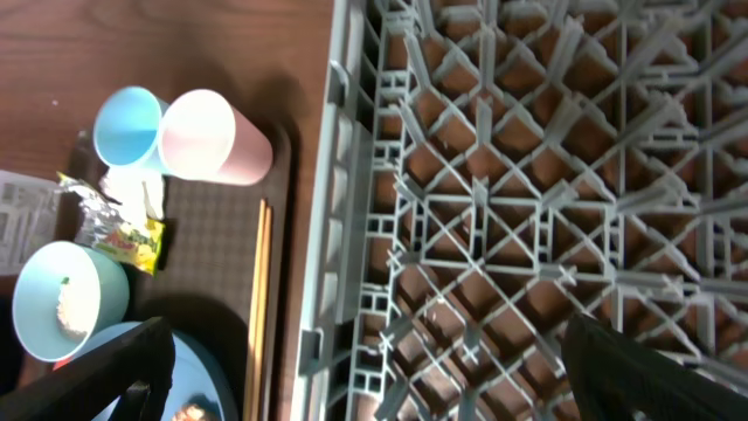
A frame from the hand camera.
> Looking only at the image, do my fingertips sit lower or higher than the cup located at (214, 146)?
lower
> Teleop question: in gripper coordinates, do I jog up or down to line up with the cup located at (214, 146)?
down
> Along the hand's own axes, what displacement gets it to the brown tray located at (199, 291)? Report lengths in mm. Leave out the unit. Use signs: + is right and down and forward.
(-180, 171, 249)
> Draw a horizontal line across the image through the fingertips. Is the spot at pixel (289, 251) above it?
yes
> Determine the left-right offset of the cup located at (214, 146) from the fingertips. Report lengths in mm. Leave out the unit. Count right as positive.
-149
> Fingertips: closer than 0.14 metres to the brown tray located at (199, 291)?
no
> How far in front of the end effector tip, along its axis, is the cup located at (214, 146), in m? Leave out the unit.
0.277
